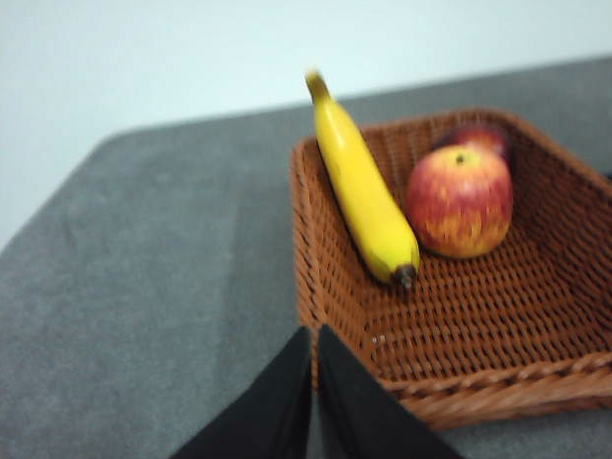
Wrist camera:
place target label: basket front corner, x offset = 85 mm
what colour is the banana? The banana is yellow.
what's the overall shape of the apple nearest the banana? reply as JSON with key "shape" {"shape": "round"}
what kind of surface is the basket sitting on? a flat grey surface
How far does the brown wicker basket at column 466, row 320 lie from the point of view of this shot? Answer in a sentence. Its depth is about 26.2 centimetres.
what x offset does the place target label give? 85 mm
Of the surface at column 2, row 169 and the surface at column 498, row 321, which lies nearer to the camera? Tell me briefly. The surface at column 498, row 321, I think.
